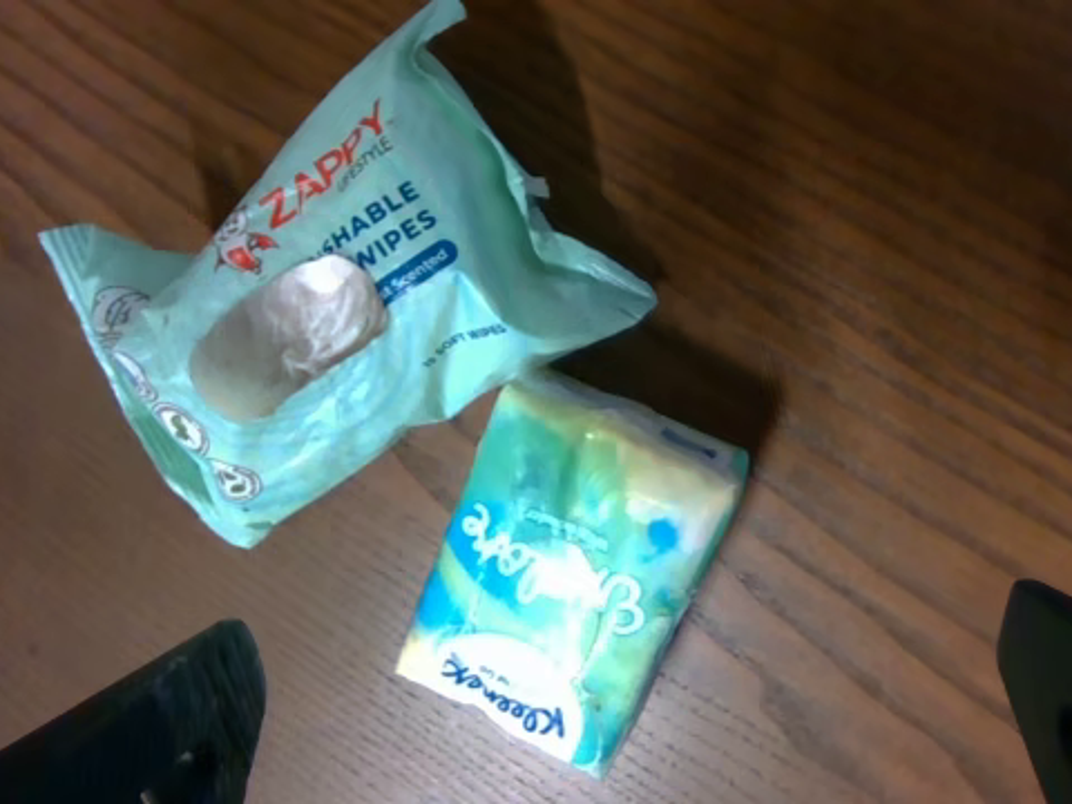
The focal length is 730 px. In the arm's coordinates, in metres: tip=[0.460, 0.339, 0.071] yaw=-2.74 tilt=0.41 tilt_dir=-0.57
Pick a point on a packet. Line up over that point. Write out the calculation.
Packet: pixel (385, 282)
Spot straight below the gripper: (667, 558)
Gap right in the picture ≈ -0.051 m
Gap up in the picture ≈ 0.052 m
Picture right, in the arm's axes = (cos(yaw), sin(yaw)) = (cos(-2.74), sin(-2.74)) = (-0.920, -0.391)
Picture up, in the arm's axes = (-sin(yaw), cos(yaw)) = (0.391, -0.920)
Move = gap right × picture right + gap up × picture up = -0.051 × (-0.920, -0.391) + 0.052 × (0.391, -0.920) = (0.067, -0.028) m
New position = tip + move = (0.460, 0.339) + (0.067, -0.028) = (0.527, 0.311) m
Distance to move = √(0.067² + (-0.028)²) = 0.073 m
Already lined up (within 0.02 m)? 0.073 ≥ 0.02, so no
